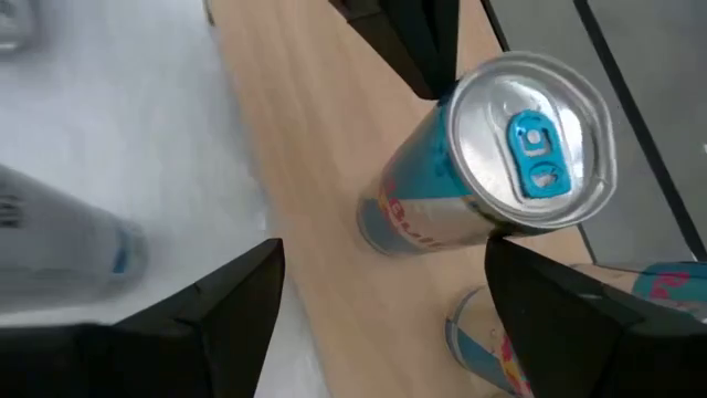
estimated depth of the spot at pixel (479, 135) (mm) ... 102
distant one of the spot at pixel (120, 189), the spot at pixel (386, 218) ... spot at pixel (120, 189)
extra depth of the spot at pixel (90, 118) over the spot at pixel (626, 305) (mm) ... 187
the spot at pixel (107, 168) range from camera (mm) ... 246
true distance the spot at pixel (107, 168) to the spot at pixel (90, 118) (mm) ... 39
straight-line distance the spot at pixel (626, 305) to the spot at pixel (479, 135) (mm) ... 55
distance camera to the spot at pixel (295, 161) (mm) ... 223
